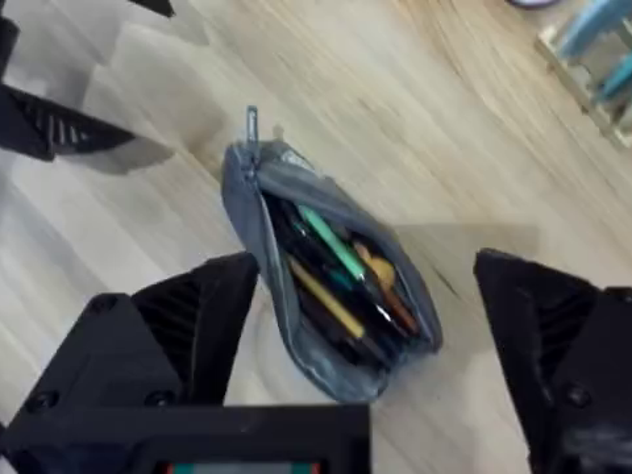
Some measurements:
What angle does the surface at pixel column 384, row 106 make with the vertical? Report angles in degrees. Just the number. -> 90
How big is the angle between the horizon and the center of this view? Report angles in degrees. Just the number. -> 85
